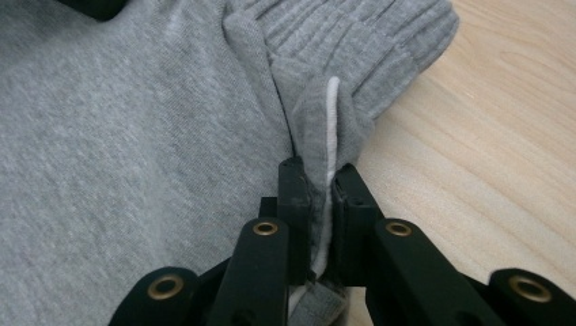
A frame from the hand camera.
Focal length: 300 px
[request] please estimate depth for pixel x=522, y=258
A) 71 millimeters
B) 110 millimeters
C) 46 millimeters
[reply] B) 110 millimeters
[request] Is pixel x=159, y=18 farther from the camera than pixel x=185, y=257?
A) Yes
B) No
[reply] A) Yes
[request] Depth ordering question: pixel x=242, y=253 in front of pixel x=99, y=201 relative to the camera?
A) No
B) Yes
[reply] B) Yes
[request] how far pixel x=99, y=201 from pixel x=242, y=253
A) 253 millimeters
B) 120 millimeters
C) 57 millimeters
[reply] C) 57 millimeters
